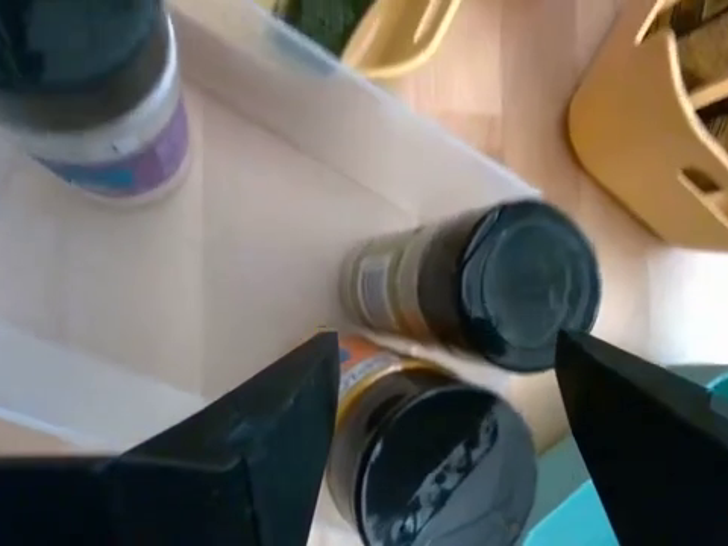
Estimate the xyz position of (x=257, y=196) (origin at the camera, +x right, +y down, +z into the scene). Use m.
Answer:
(-0.044, -0.032, 0.208)

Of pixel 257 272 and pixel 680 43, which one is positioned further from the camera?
pixel 680 43

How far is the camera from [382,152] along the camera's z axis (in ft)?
0.638

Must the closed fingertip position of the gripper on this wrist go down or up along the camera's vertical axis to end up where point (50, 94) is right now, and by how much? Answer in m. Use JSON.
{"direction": "up", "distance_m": 0.050}

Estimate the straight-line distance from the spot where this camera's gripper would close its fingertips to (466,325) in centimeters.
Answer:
1.1

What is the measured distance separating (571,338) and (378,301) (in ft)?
0.265

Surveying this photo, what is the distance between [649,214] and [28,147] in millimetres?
260

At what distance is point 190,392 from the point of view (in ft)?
0.650

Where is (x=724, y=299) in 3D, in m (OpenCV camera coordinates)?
(0.220, 0.016, 0.286)

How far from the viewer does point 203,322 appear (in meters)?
0.201

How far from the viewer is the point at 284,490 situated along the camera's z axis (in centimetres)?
7.3

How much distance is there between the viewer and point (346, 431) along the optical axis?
4.65 inches

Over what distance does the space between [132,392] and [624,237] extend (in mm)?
251

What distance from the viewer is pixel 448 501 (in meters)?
0.107

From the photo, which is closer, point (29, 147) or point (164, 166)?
point (29, 147)

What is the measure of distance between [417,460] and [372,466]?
0.010m

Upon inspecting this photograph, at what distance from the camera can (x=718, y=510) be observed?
0.057 meters

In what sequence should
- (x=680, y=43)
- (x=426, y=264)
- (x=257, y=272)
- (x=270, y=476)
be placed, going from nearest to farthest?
(x=270, y=476), (x=426, y=264), (x=257, y=272), (x=680, y=43)

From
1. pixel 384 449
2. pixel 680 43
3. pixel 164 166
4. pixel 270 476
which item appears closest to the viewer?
pixel 270 476

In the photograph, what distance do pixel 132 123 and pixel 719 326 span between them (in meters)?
0.324

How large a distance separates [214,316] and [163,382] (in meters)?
0.031

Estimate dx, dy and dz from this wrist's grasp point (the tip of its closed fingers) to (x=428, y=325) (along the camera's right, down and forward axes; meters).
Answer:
(0.000, -0.004, 0.026)

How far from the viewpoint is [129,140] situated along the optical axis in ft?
0.391

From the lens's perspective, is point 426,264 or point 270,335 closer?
point 426,264

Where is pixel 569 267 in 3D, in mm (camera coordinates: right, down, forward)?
(53, -1, 125)

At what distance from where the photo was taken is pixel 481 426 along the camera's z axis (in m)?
0.111

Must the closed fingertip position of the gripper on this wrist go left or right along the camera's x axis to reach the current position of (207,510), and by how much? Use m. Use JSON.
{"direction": "left", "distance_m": 0.034}
